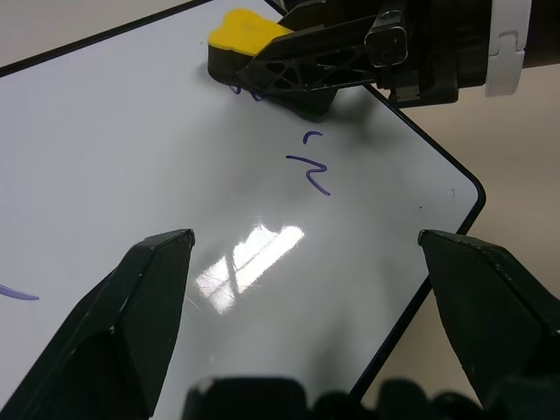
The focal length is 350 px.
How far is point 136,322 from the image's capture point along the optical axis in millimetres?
64

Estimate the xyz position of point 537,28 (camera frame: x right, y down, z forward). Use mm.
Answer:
(85, -60, 113)

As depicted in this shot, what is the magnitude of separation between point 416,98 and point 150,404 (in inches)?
5.29

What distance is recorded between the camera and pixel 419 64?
0.128 meters

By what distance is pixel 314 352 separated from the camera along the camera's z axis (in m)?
0.132

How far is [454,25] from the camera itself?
0.383 feet

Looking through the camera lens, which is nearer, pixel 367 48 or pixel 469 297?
pixel 469 297

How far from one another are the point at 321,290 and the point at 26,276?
0.110m

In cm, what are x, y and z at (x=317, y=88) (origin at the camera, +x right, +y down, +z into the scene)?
(1.6, -5.3, 14.9)

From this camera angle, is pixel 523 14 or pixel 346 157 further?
pixel 346 157

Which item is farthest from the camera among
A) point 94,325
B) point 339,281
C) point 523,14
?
point 339,281

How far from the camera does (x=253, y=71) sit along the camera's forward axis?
0.154 m

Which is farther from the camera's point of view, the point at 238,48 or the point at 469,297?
the point at 238,48

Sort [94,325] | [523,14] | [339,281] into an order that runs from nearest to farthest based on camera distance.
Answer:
[94,325] → [523,14] → [339,281]

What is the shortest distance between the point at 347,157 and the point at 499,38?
8.2 centimetres

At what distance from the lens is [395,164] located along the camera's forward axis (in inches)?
7.24

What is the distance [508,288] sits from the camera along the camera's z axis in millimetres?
66

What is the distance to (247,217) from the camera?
154 mm

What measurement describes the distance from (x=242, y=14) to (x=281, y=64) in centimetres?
5.3

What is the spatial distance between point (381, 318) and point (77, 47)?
19.3 cm

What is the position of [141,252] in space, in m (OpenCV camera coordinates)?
(-0.031, 0.009, 0.076)

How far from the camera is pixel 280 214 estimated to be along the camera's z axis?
158mm

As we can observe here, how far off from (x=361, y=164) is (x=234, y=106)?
0.238 ft
